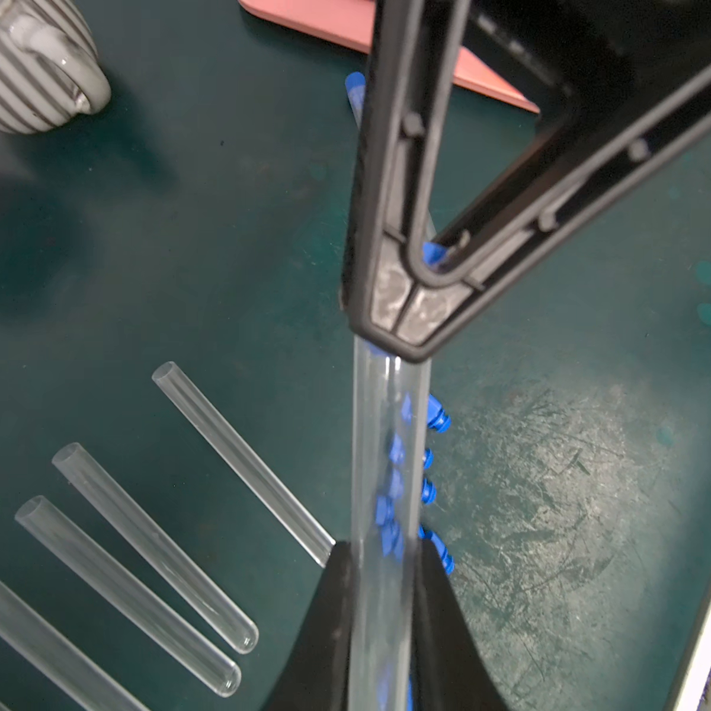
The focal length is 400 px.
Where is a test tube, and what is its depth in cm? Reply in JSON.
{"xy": [101, 490], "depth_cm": 22.7}
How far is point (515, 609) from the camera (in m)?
0.223
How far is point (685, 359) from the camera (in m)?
0.257
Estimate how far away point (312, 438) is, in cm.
23.8
